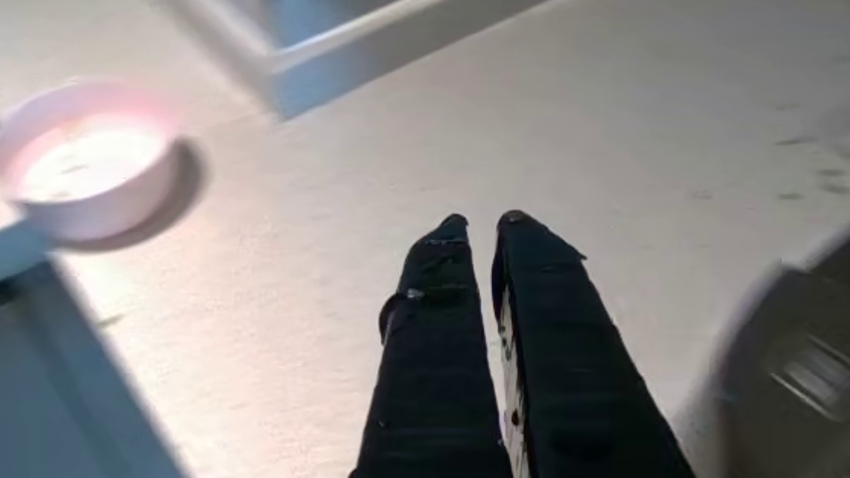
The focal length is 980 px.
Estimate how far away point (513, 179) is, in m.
0.613
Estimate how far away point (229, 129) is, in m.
0.666
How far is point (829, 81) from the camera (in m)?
0.658
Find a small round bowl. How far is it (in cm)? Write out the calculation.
Pixel: (84, 157)
Endpoints: (3, 192), (175, 128)
Span in the image = √((175 − 3)² + (192 − 128)²) = 184 px
Actual span ≈ 11.8 cm
Depth = focal length × actual span / span in the image = 980 × 11.8 / 184 = 62.8 cm
